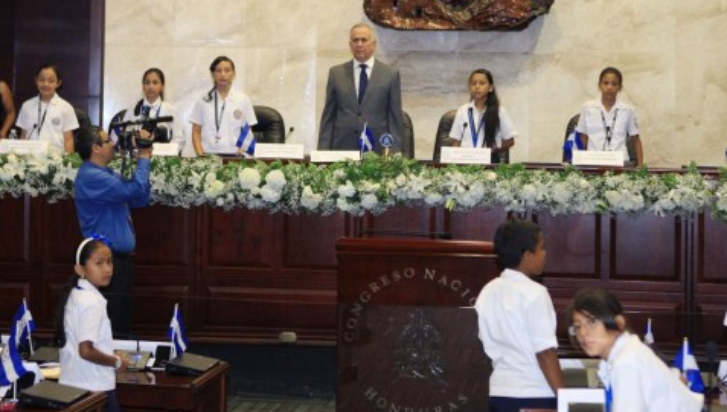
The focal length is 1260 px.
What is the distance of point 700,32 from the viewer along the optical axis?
12.4 metres

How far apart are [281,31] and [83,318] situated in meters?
7.62

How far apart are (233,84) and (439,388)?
6976mm

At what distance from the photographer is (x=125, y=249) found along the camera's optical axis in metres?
8.00

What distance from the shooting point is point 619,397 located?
396cm

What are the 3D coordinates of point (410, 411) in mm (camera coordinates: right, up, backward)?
(245, -1064, -6552)

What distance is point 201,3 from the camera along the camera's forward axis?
510 inches

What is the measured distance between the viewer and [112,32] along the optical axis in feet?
42.5

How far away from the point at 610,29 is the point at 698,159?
1.55 m

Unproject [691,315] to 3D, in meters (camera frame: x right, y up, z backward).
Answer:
(1.75, -0.58, -6.71)

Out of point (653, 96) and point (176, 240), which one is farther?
point (653, 96)

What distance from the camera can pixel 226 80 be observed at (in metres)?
10.6

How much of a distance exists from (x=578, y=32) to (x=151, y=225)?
5.29 m

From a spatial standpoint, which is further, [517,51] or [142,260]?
[517,51]

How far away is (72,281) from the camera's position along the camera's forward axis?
5.80 m

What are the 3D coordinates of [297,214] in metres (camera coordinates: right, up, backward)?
(-0.47, -0.06, -9.10)

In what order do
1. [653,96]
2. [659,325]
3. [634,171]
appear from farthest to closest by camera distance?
[653,96] → [634,171] → [659,325]

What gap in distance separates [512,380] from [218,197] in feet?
13.5

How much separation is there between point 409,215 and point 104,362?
374cm

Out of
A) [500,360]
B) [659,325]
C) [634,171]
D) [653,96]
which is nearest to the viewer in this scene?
[500,360]

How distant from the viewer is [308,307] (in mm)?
7864

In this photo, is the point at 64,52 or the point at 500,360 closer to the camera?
the point at 500,360

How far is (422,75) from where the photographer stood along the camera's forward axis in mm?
12681
